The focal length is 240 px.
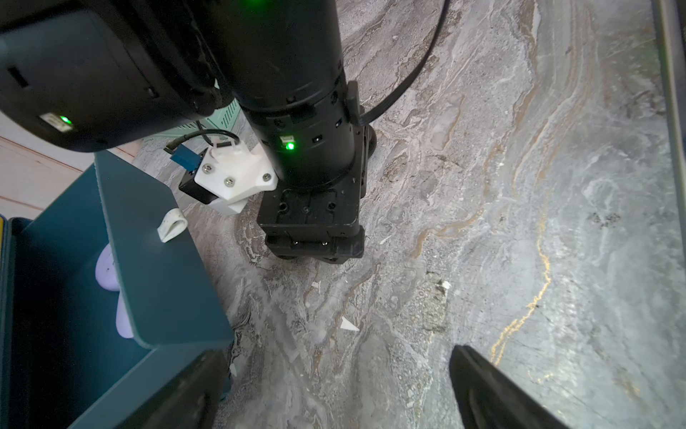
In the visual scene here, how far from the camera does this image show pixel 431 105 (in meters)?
0.265

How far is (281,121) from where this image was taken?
110 mm

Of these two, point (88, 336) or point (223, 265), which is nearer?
point (88, 336)

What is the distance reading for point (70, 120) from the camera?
82 mm

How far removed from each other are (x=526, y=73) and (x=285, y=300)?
0.327 m

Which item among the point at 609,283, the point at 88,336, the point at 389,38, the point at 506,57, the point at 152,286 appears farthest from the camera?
the point at 389,38

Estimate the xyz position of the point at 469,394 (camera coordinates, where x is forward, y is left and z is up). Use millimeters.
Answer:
(82, -46, -56)

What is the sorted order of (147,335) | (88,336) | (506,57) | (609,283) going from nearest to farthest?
(147,335), (609,283), (88,336), (506,57)

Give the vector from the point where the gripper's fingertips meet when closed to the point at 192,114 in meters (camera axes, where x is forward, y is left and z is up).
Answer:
(-0.003, 0.056, 0.088)

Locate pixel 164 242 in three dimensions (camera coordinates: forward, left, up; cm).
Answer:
(18.6, 13.3, -1.7)

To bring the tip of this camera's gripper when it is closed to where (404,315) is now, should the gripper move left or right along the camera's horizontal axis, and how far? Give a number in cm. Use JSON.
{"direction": "right", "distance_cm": 5.9}

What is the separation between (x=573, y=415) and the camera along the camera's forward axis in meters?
0.156

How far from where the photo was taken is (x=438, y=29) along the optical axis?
0.288m

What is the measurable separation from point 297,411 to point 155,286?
0.514 ft

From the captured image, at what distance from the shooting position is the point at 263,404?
0.735 ft

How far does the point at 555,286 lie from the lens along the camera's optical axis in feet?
0.591

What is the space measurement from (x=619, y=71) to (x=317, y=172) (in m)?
0.288

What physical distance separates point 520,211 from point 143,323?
275mm

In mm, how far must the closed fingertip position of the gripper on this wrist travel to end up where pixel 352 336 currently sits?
132

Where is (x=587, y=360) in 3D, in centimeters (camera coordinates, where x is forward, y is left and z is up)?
(16.2, -17.0, -8.9)

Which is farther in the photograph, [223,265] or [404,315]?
[223,265]

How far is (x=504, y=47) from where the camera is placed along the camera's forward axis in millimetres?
258

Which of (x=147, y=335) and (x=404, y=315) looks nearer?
(x=147, y=335)

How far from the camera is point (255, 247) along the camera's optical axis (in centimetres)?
28.5

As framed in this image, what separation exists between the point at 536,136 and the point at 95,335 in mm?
419

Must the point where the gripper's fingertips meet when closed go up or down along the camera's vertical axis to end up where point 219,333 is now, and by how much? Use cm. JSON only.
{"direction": "down", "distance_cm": 2.4}

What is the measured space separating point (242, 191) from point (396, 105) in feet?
0.677
